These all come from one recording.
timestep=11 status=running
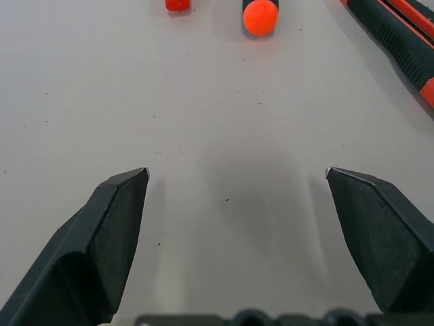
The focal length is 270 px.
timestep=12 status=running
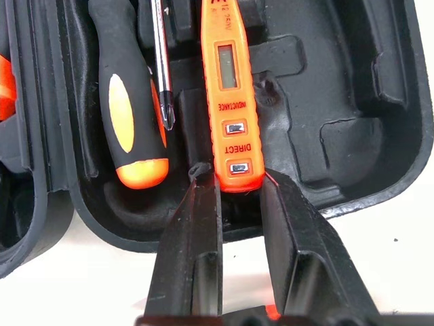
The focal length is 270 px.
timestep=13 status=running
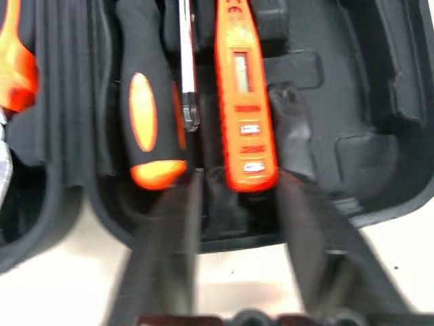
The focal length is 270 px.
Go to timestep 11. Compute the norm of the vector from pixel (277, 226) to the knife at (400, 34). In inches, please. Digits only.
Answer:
5.3
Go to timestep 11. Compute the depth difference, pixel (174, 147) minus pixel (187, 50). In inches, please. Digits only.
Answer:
-1.4
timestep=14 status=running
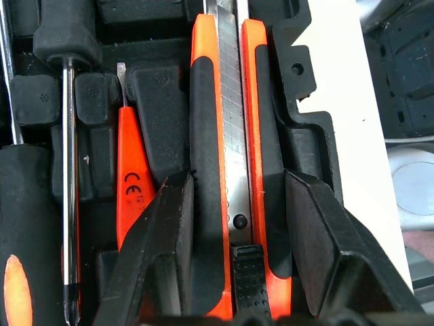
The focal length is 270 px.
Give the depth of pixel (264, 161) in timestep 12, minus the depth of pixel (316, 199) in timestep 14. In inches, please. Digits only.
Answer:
0.9
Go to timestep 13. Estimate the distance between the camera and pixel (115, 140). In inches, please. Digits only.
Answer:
4.1
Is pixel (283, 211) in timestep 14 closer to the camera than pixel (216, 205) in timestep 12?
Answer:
Nope
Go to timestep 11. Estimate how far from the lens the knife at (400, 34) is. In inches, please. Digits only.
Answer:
6.0
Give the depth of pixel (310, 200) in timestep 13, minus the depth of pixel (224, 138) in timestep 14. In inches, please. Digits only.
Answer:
-1.0
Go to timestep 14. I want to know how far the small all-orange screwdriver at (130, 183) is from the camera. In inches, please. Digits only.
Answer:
3.9
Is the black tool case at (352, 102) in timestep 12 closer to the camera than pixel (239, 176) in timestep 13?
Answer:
Nope
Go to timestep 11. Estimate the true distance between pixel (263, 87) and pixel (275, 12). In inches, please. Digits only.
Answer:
1.9
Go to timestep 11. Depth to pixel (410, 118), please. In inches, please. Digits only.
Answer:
5.4
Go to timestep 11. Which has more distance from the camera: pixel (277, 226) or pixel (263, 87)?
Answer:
pixel (263, 87)
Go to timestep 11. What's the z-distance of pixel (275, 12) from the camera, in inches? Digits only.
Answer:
6.3
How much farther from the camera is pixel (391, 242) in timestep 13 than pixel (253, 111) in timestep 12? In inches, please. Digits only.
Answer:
1.0
